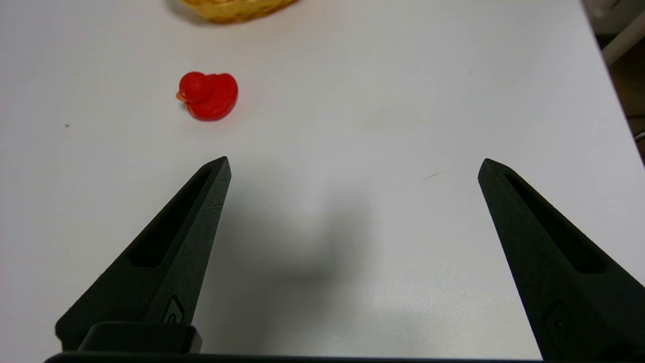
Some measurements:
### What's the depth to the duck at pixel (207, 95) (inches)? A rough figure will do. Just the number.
11

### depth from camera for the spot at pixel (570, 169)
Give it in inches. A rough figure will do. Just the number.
12

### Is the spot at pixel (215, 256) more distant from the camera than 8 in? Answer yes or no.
Yes.

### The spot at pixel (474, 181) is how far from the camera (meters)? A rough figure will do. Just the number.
0.29

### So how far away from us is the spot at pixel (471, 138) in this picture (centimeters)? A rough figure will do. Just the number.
31

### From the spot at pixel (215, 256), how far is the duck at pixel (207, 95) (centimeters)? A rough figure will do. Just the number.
14

